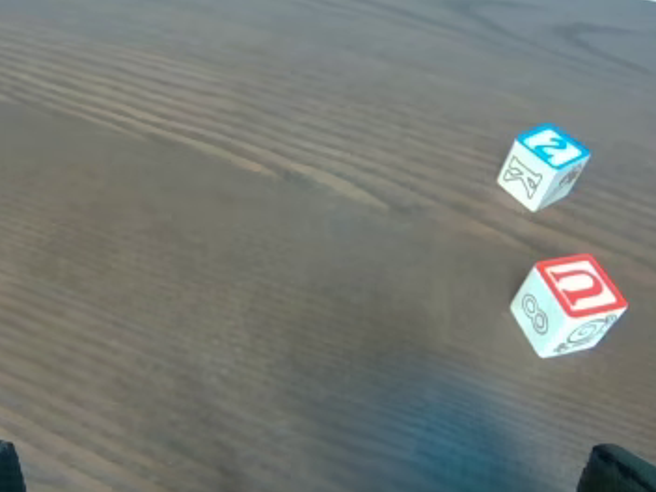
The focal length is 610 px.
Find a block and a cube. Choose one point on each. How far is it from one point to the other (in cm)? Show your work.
Block: at (571, 304), depth ≈ 24.5 cm
Cube: at (548, 157), depth ≈ 30.7 cm
Gap in the image plane ≈ 7.2 cm
Depth gap = 30.7 − 24.5 = 6.2 cm
Straight-line distance = √(gap in the image plane² + depth gap²) = √(7.2² + 6.2²) = 9.5 cm
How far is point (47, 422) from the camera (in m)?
0.223
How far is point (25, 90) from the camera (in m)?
0.352
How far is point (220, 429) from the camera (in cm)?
22.8
